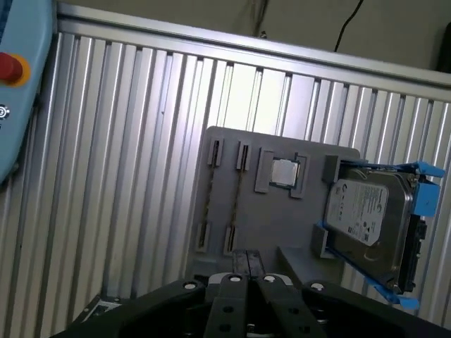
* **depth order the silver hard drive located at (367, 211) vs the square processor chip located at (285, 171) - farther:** square processor chip
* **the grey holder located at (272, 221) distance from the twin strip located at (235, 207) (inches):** 2
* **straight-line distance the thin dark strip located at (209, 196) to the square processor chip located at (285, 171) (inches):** 4
